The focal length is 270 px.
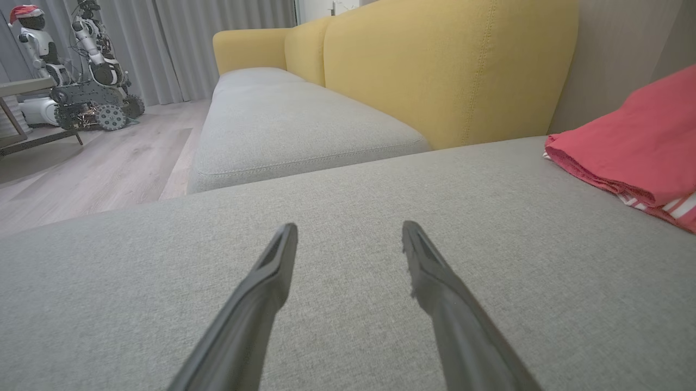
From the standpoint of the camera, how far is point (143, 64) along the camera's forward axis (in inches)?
107.95

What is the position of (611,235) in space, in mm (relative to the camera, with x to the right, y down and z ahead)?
(243, 26, 235)

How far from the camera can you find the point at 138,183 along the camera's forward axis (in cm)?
122.1

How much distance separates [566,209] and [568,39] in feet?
1.789

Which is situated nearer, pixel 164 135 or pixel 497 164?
pixel 497 164

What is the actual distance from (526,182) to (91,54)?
9.545 feet

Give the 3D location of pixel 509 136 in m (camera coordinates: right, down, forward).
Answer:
(0.396, -0.175, 0.644)

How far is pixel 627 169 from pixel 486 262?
0.763 feet

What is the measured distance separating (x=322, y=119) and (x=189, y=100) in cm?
315.9

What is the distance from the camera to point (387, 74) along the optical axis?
842 mm

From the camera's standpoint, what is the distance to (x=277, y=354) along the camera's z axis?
0.156 metres

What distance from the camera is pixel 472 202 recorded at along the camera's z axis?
0.930ft

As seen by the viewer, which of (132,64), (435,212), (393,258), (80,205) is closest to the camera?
(393,258)

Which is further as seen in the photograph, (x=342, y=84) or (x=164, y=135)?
(x=164, y=135)

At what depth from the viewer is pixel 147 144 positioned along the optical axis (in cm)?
174.0

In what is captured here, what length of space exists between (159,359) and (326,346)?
0.330 feet

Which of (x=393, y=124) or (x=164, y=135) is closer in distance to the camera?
(x=393, y=124)

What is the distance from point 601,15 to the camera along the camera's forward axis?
1.797ft

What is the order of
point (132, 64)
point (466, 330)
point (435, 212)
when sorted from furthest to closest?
1. point (132, 64)
2. point (435, 212)
3. point (466, 330)

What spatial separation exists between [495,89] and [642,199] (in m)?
0.390

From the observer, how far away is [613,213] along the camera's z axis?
0.864 ft

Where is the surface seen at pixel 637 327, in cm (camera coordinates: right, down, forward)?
(19.0, 7.9, 16.3)

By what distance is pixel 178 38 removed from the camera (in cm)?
275.2
